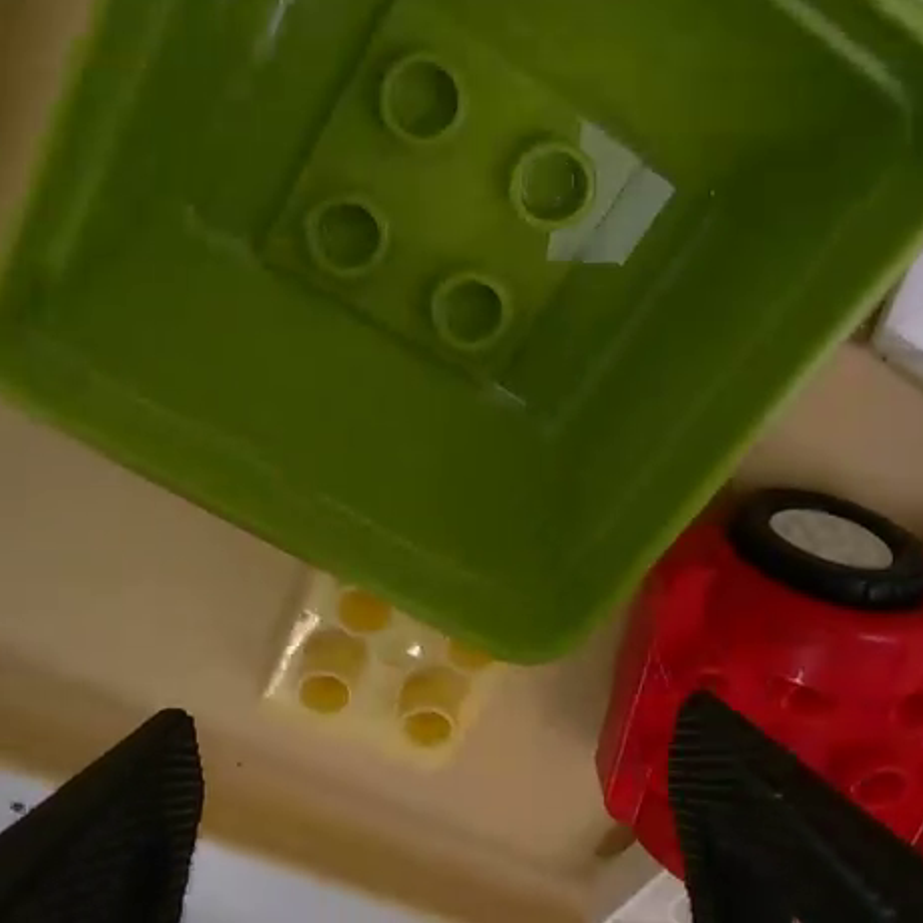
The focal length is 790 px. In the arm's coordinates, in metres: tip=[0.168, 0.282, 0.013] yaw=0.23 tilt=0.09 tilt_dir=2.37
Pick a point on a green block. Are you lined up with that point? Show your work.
Green block: pixel (432, 273)
Spot straight below the gripper: (444, 558)
Error right in the image ≈ -0.001 m
Error up in the image ≈ 0.053 m
Image right, in the arm's axes = (cos(yaw), sin(yaw)) = (cos(0.23), sin(0.23)) = (0.974, 0.228)
Image up, in the arm's axes = (-sin(yaw), cos(yaw)) = (-0.228, 0.974)
Move = error right · image right + error up · image up = -0.001 · (0.974, 0.228) + 0.053 · (-0.228, 0.974) = (-0.013, 0.051) m
Target = tip + move = (0.168, 0.282) + (-0.013, 0.051) = (0.155, 0.333) m
Distance to move = √((-0.013)² + 0.051²) = 0.053 m
Lined up (within 0.02 m)? 0.053 ≥ 0.02, so no
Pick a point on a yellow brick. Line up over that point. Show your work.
Yellow brick: pixel (376, 675)
Spot straight below the gripper: (444, 558)
Error right in the image ≈ -0.011 m
Error up in the image ≈ -0.018 m
Image right, in the arm's axes = (cos(yaw), sin(yaw)) = (cos(0.23), sin(0.23)) = (0.974, 0.228)
Image up, in the arm's axes = (-sin(yaw), cos(yaw)) = (-0.228, 0.974)
Move = error right · image right + error up · image up = -0.011 · (0.974, 0.228) + (-0.018) · (-0.228, 0.974) = (-0.007, -0.020) m
Target = tip + move = (0.168, 0.282) + (-0.007, -0.020) = (0.161, 0.262) m
Distance to move = √((-0.007)² + (-0.020)²) = 0.021 m
Lined up to begin with (within 0.02 m)? 0.021 ≥ 0.02, so no
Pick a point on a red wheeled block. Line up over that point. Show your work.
Red wheeled block: pixel (833, 675)
Spot straight below the gripper: (444, 558)
Error right in the image ≈ 0.058 m
Error up in the image ≈ -0.004 m
Image right, in the arm's axes = (cos(yaw), sin(yaw)) = (cos(0.23), sin(0.23)) = (0.974, 0.228)
Image up, in the arm's axes = (-sin(yaw), cos(yaw)) = (-0.228, 0.974)
Move = error right · image right + error up · image up = 0.058 · (0.974, 0.228) + (-0.004) · (-0.228, 0.974) = (0.057, 0.009) m
Target = tip + move = (0.168, 0.282) + (0.057, 0.009) = (0.225, 0.291) m
Distance to move = √(0.057² + 0.009²) = 0.058 m
Lined up to begin with (within 0.02 m)? 0.058 ≥ 0.02, so no
